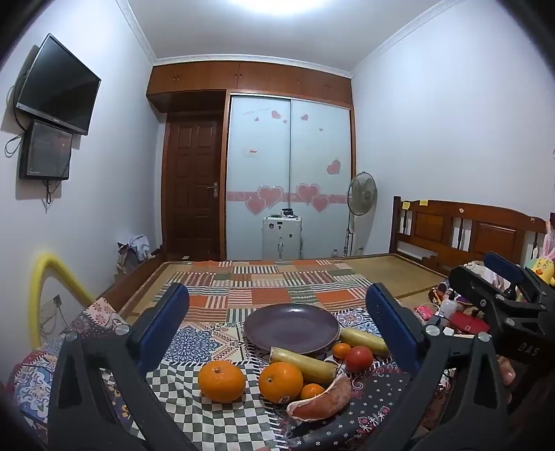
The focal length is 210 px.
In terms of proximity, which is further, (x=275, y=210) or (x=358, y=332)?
(x=275, y=210)

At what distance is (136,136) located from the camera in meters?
1.85

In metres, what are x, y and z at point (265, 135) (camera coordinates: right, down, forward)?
(-0.139, -0.983, 2.227)

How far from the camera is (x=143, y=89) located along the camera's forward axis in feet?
5.67

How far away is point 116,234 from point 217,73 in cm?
206.2

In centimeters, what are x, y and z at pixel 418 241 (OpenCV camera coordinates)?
(110.8, 13.8, 142.4)

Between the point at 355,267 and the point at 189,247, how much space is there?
2246 millimetres

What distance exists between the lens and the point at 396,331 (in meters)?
0.08

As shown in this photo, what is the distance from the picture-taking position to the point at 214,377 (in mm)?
217

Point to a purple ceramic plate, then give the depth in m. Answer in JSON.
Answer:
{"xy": [291, 328], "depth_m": 0.418}

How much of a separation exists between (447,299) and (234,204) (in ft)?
6.81

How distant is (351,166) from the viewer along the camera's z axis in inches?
95.74

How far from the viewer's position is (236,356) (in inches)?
13.06

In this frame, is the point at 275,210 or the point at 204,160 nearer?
the point at 275,210

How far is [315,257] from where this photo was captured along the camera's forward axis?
2.46 meters

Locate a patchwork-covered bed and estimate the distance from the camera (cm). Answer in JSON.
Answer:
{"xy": [264, 295], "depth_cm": 99.2}

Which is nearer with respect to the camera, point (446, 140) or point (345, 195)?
point (446, 140)

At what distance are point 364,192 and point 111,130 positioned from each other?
2.43 meters

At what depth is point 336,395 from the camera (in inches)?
7.96
